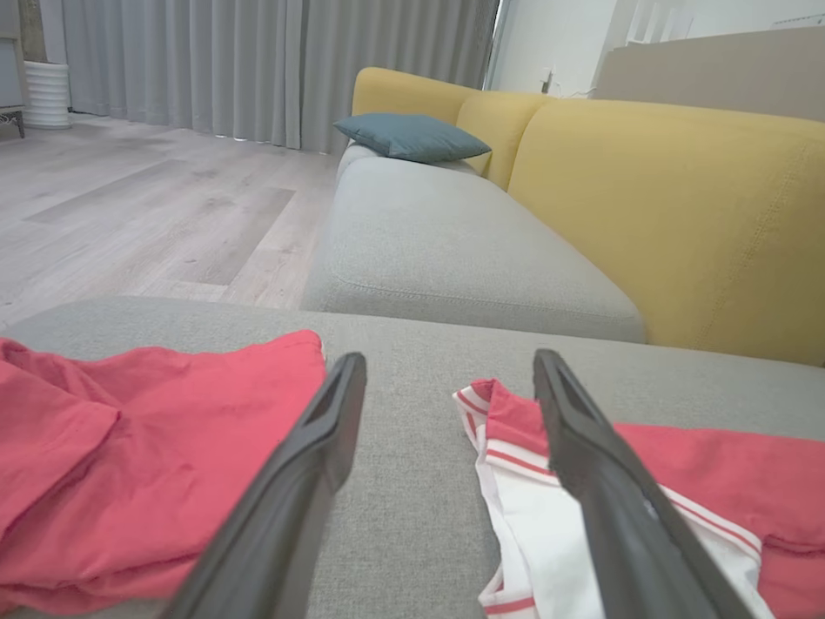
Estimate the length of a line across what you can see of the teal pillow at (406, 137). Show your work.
Actual span ≈ 56.3 cm
Edges: (345, 134), (483, 142)
Apparent span = √((483 - 345)² + (142 - 134)²) = 138 px
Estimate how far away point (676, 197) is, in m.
0.741
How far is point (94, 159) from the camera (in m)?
2.041
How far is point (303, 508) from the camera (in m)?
0.068
